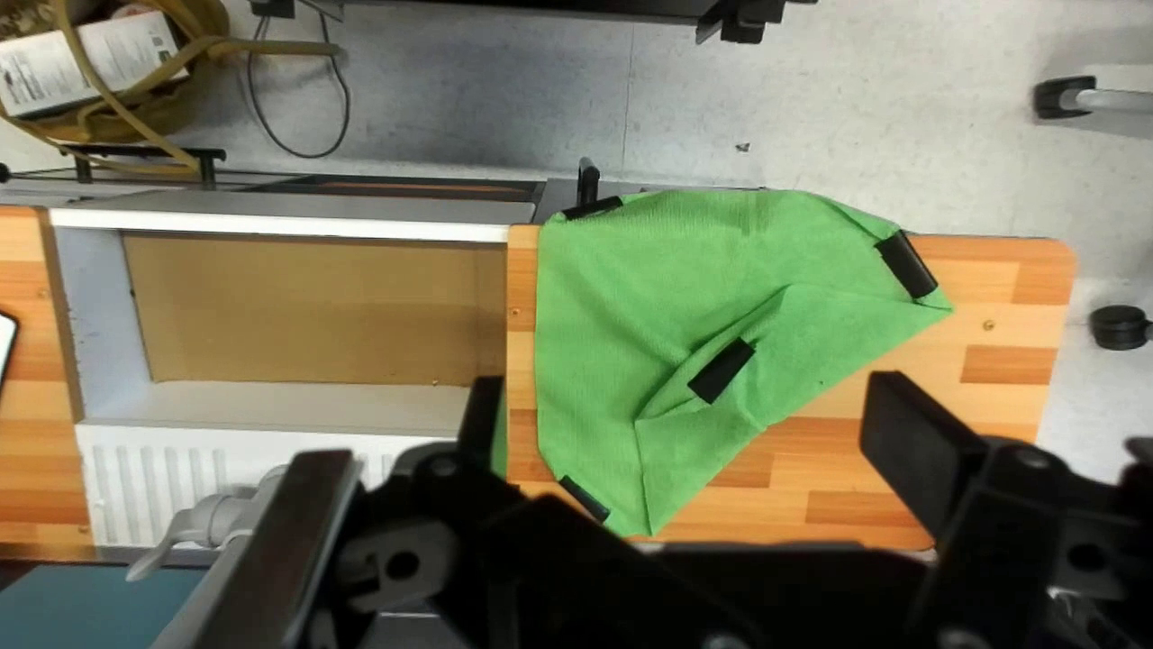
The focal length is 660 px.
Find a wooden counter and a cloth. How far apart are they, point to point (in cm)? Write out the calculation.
Wooden counter: pixel (1009, 307), depth ≈ 48.0 cm
Cloth: pixel (667, 307), depth ≈ 47.8 cm
Offset across the image ≈ 24.8 cm
Depth offset = 48.0 - 47.8 = 0.2 cm
Straight-line distance = √(offset across the image² + depth offset²) = √(24.8² + 0.2²) = 24.8 cm
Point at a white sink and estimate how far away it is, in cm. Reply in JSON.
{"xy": [297, 226], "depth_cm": 50.7}
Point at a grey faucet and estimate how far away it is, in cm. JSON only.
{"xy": [220, 517], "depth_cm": 52.6}
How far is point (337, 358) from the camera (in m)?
0.604
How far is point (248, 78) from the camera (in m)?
1.011
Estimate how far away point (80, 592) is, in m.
0.504
